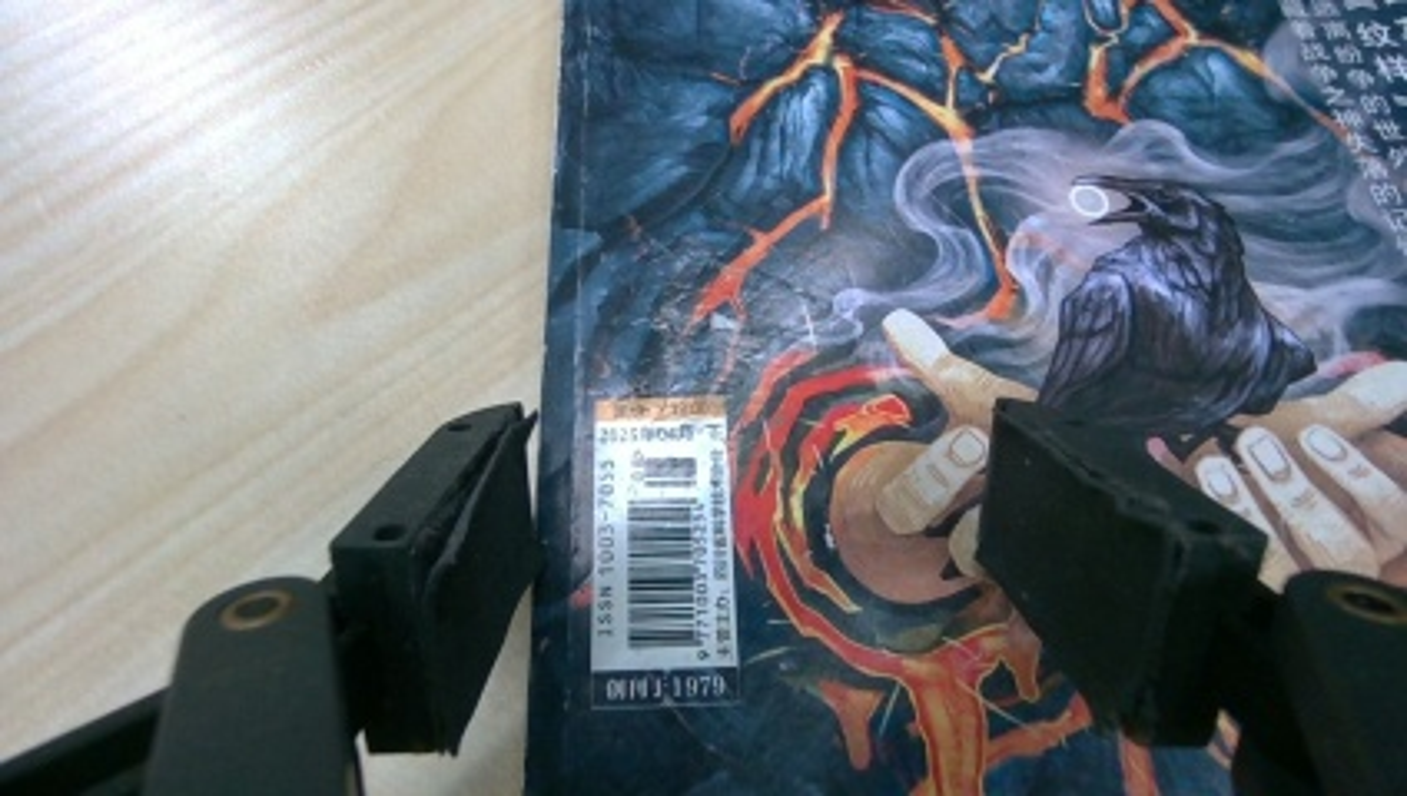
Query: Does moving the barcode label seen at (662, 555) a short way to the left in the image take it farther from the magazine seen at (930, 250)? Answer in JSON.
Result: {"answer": "yes"}
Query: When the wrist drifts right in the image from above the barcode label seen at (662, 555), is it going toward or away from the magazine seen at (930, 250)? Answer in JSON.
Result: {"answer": "toward"}
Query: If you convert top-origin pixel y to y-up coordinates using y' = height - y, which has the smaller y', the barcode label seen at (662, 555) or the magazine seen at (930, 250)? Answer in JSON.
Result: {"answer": "the barcode label"}
